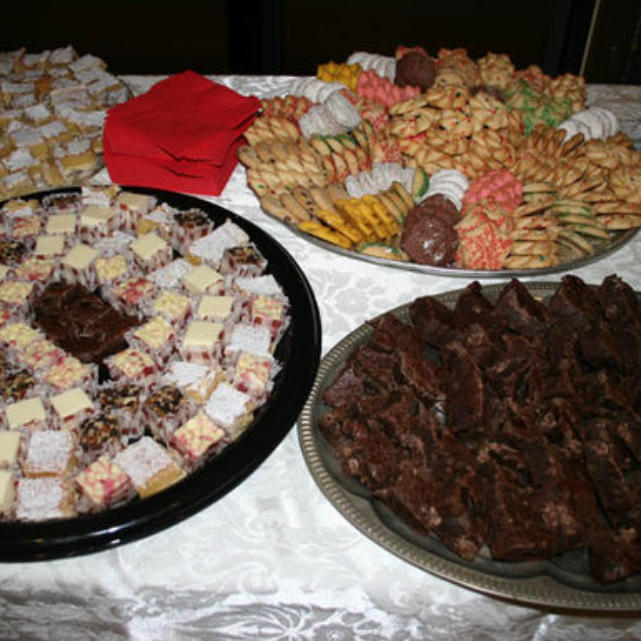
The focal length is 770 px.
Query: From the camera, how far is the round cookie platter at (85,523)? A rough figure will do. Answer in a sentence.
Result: The round cookie platter at (85,523) appears at a camera distance of 51 cm.
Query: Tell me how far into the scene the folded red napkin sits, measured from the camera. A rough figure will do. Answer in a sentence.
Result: From the viewpoint of this photo, the folded red napkin is 81 cm away.
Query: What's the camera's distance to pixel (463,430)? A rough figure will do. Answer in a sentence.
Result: The distance between the lens and pixel (463,430) is 56 cm.
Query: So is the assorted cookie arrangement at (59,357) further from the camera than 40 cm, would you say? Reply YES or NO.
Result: YES
